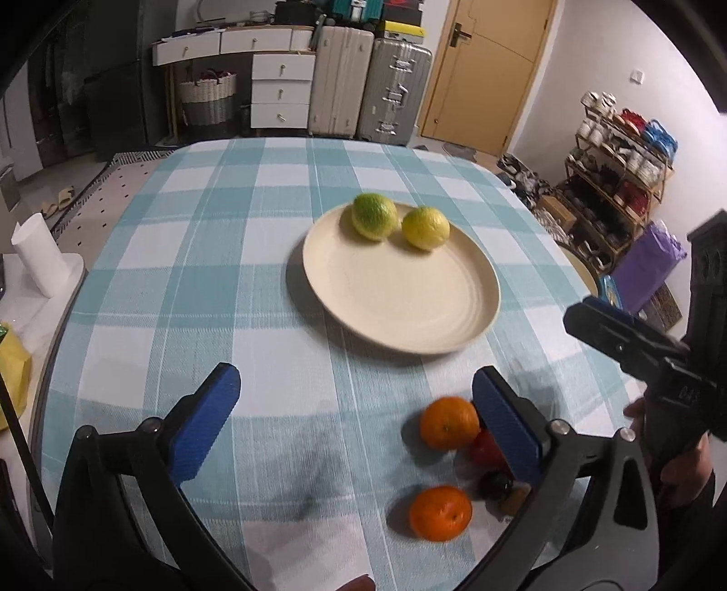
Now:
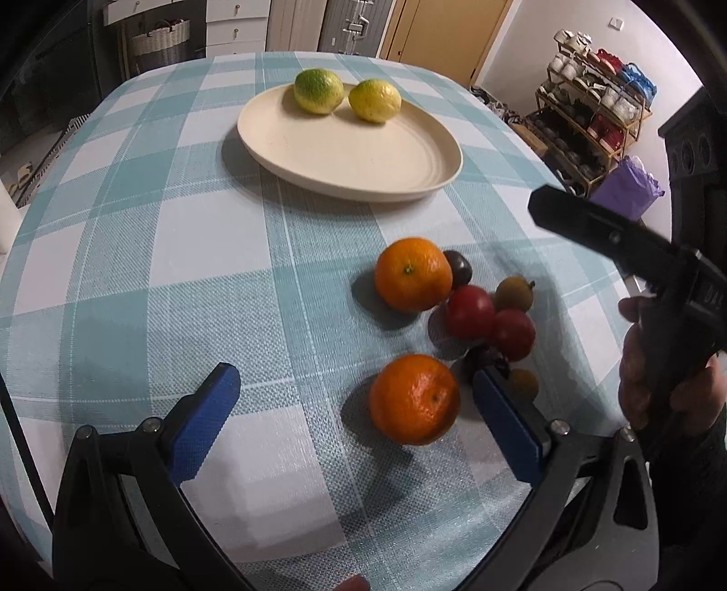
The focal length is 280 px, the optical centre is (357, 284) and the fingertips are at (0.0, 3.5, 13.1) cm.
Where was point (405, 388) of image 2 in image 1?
[436, 511]
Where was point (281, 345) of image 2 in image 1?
[345, 471]
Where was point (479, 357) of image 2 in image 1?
[491, 482]
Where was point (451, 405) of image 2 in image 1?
[465, 520]
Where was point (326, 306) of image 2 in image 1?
[381, 443]
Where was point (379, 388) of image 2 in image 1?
[418, 509]
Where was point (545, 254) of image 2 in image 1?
[562, 375]
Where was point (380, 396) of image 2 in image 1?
[417, 512]
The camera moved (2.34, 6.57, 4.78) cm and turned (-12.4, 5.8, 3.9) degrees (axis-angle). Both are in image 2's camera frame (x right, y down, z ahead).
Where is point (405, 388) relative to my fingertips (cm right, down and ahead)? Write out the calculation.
Same point in image 1: (436, 511)
Lens distortion: too large to triangulate
Depth by eye ≈ 11.7 cm
Right of the camera ≈ 2.2 cm
Down from the camera ≈ 4.6 cm
Offset = (right, down, depth) - fingertips = (2.2, 4.6, 11.7) - (0.0, 3.5, 13.1) = (2.2, 1.1, -1.4) cm
Would closing now pinch that exact spot? maybe
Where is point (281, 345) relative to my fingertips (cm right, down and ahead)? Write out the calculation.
Same point in image 1: (345, 471)
Lens distortion: too large to triangulate
Depth by eye ≈ 14.8 cm
Right of the camera ≈ -4.2 cm
Down from the camera ≈ 3.4 cm
Offset = (right, down, depth) - fingertips = (-4.2, 3.4, 14.8) - (0.0, 3.5, 13.1) = (-4.2, -0.1, 1.7) cm
Would closing now pinch that exact spot? no
